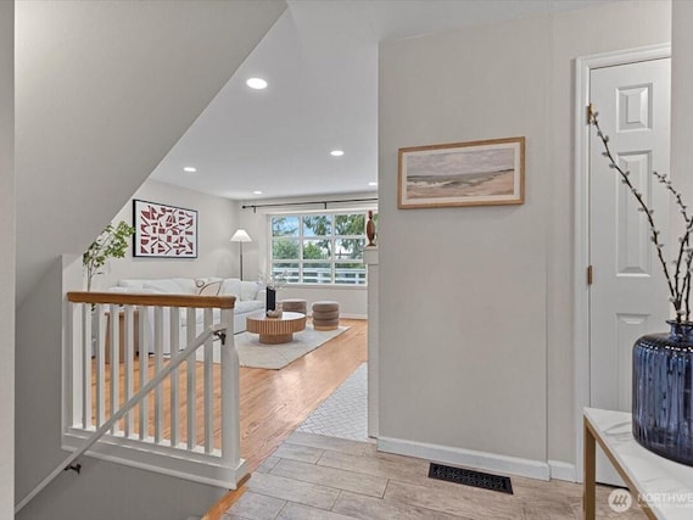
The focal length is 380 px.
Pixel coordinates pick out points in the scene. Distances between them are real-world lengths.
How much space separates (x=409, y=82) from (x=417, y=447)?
1.98 metres

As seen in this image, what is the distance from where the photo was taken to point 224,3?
183 centimetres

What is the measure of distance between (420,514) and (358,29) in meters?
2.36

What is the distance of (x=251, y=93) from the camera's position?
286 cm

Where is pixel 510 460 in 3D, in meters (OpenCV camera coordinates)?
(0.82, 1.00, 1.92)

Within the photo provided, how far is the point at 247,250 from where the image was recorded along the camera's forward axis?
8.02 m

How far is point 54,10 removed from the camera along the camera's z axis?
1341mm

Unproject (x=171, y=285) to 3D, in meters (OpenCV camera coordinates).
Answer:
(-2.50, 0.36, 5.35)

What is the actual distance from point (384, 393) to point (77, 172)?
2.03 meters

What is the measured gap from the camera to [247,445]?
226 centimetres

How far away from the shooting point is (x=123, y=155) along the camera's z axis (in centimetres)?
207

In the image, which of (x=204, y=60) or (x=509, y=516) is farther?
(x=204, y=60)

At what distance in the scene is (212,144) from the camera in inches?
162

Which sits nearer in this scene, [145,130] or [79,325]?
[145,130]

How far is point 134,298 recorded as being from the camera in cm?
217

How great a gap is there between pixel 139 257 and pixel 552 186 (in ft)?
18.0

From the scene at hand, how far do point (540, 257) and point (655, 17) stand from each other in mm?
1171

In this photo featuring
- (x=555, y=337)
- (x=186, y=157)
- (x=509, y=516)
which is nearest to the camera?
(x=509, y=516)

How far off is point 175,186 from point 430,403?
5701 millimetres

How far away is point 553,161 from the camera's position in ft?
6.18

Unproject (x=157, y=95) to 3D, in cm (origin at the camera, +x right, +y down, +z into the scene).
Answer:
(-96, -84, 192)

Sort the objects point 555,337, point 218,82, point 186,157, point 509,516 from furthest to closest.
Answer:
point 186,157, point 218,82, point 555,337, point 509,516
